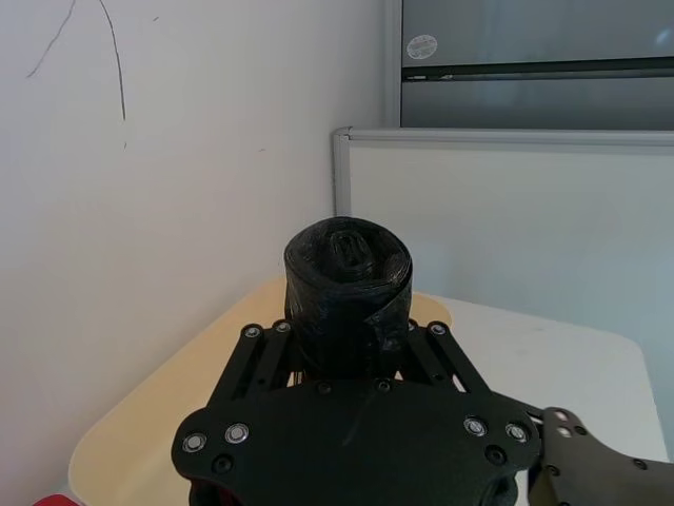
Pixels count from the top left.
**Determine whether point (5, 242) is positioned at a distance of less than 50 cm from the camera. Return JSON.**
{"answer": true}

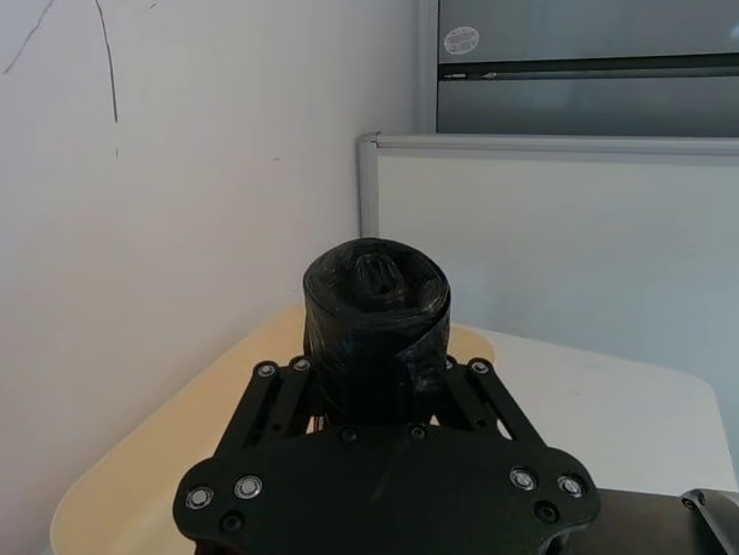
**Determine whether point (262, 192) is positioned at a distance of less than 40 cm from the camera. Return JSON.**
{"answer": false}

